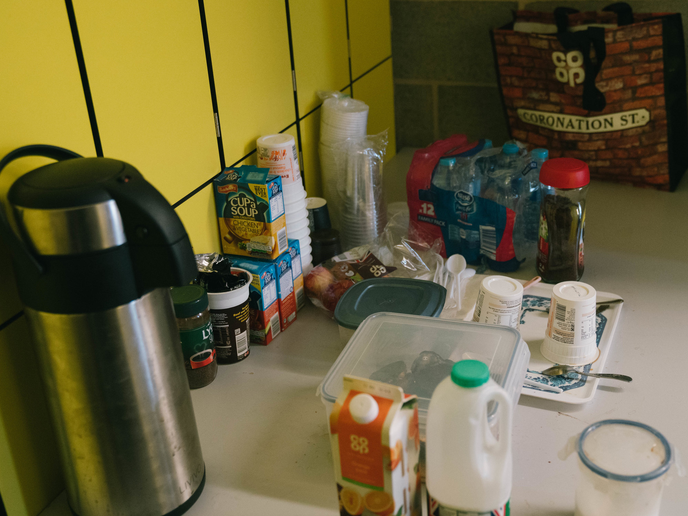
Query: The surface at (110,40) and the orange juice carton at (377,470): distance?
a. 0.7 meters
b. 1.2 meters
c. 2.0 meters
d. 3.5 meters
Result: a
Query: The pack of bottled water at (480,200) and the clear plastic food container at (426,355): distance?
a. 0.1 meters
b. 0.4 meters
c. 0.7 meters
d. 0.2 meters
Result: b
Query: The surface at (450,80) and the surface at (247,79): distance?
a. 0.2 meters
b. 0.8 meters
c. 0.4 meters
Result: b
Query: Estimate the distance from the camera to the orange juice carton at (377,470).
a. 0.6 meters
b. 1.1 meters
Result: b
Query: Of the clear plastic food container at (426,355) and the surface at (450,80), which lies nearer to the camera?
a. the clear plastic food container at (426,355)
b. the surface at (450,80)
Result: a
